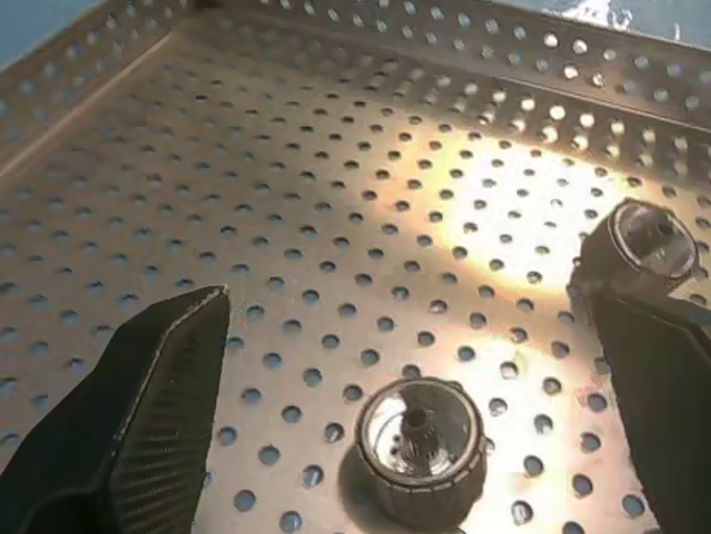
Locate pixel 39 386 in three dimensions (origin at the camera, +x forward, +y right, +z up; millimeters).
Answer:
(190, -100, -38)

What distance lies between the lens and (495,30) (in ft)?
0.93

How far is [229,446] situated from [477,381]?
8.0 cm

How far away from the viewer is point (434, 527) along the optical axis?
0.17m

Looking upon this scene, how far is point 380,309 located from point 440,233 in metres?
0.04

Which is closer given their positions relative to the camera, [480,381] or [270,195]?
[480,381]

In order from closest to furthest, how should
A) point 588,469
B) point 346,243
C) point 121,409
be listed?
1. point 121,409
2. point 588,469
3. point 346,243

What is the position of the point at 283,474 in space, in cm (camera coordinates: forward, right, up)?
(17.6, -2.1, -6.0)

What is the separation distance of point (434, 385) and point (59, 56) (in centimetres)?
21.0

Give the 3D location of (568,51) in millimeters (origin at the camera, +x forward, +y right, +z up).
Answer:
(276, 97, 98)

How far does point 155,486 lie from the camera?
2.70 inches

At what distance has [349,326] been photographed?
0.686ft

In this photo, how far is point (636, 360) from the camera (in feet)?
0.29

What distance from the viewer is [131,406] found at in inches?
2.64

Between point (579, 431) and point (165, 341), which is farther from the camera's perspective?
point (579, 431)

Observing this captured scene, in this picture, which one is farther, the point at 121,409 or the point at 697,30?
the point at 697,30

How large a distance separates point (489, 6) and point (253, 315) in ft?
0.59

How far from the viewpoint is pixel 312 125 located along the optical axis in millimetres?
275

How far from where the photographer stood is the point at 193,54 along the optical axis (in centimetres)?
30.6

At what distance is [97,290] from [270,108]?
118 mm

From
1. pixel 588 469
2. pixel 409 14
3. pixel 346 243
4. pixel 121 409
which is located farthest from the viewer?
pixel 409 14

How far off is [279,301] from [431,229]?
0.07m

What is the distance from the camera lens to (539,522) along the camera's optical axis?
0.17 metres
